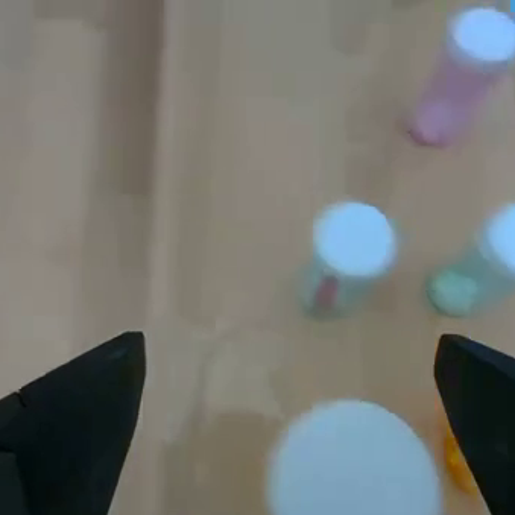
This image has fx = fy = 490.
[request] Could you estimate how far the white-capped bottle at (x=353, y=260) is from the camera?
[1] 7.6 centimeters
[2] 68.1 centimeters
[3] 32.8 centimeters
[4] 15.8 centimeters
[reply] [4]
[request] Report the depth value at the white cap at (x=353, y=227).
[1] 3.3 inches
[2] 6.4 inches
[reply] [2]
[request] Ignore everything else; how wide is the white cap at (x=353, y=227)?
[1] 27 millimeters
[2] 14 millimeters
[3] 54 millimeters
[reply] [1]
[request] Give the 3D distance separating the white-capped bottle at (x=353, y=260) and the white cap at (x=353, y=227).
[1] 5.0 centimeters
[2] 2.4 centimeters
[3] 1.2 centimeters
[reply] [3]
